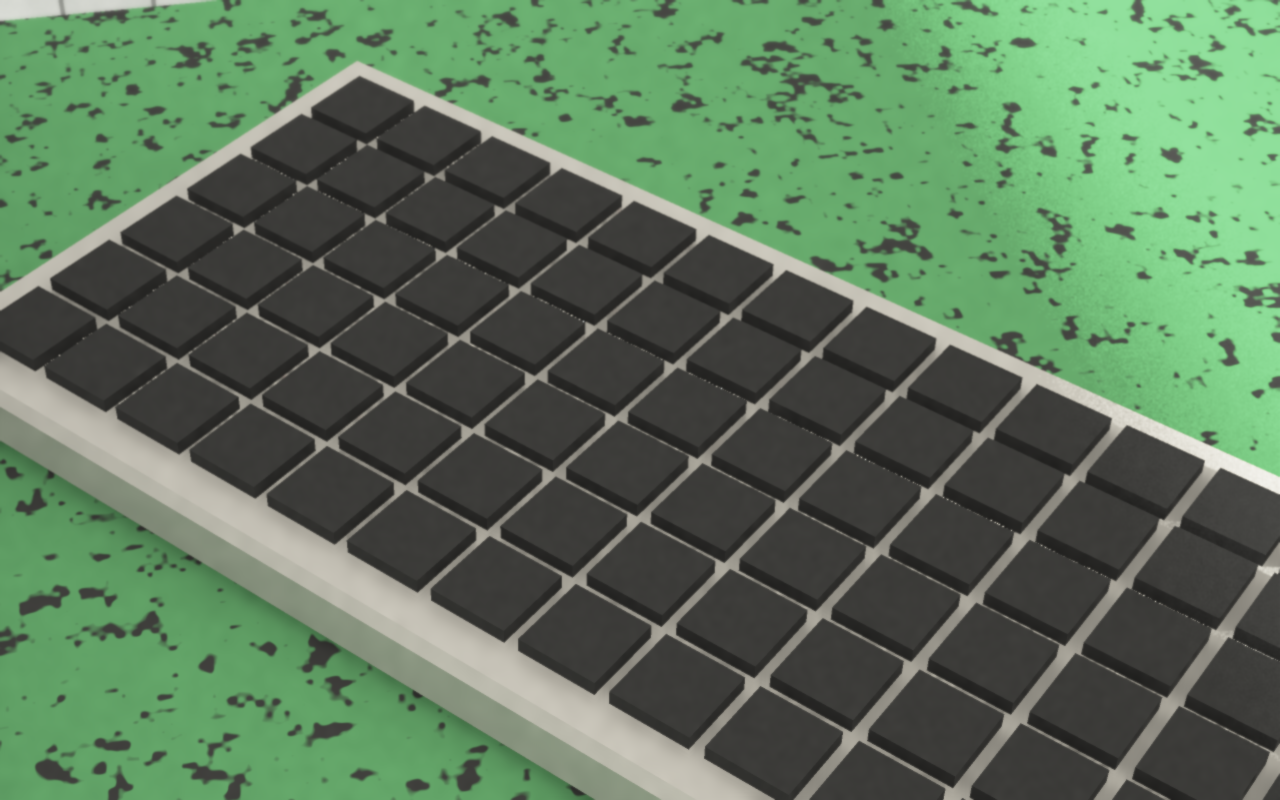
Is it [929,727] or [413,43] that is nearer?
[929,727]

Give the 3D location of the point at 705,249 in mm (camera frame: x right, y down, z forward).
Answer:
(13, -31, 448)

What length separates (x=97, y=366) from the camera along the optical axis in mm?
417

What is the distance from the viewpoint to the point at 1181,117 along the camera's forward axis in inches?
20.42

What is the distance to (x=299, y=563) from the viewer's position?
38.4 cm

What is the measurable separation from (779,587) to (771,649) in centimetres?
1.6

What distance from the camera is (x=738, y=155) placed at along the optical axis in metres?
0.50

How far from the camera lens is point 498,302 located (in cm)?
43.8

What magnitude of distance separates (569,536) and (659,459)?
26mm

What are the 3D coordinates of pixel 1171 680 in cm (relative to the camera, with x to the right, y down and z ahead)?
(8.8, 4.6, 36.5)

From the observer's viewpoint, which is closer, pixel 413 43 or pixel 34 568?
pixel 34 568

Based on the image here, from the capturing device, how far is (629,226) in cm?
45.3

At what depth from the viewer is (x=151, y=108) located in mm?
511

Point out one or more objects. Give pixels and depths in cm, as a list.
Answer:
- keyboard (648, 479): 39.7 cm

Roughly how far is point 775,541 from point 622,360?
0.181 feet

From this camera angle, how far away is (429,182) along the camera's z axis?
1.519ft

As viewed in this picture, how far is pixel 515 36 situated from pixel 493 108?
31 millimetres
